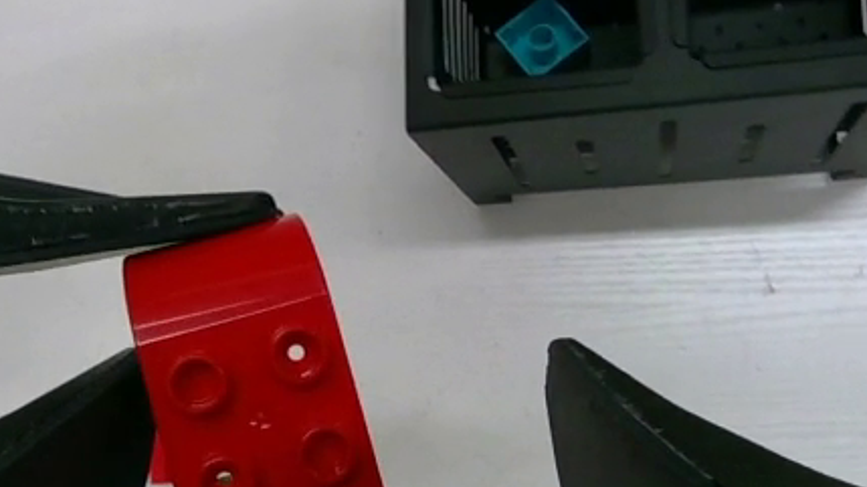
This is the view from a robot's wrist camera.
Question: In the camera image, which one lacks the other on its right side: the large red lego @ (259,409) or the teal lego @ (542,35)? Format: JSON
Answer: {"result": "the teal lego"}

Question: Which way should I push the large red lego @ (259,409) to get it closer to the teal lego @ (542,35): right or left, from the camera's view? Format: JSON
Answer: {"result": "right"}

Question: Towing the large red lego @ (259,409) and the teal lego @ (542,35) away from the lens together, is the teal lego @ (542,35) the trailing one? Format: JSON
Answer: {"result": "no"}

Question: If someone said the large red lego @ (259,409) is farther from the camera than the teal lego @ (542,35), would they be right or wrong? Format: JSON
Answer: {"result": "wrong"}

